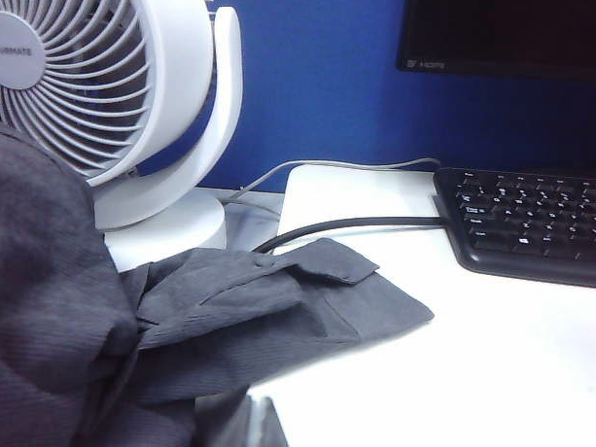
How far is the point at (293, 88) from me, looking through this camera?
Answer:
Roughly 531 millimetres.
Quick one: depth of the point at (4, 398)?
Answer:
Roughly 129 millimetres.
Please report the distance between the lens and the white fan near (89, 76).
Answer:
Roughly 268 millimetres.
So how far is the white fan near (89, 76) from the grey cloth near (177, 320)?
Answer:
Roughly 163 millimetres.
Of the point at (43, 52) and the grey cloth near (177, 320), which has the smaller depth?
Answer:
The grey cloth near (177, 320).
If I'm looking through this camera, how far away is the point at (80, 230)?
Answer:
Roughly 187 millimetres.
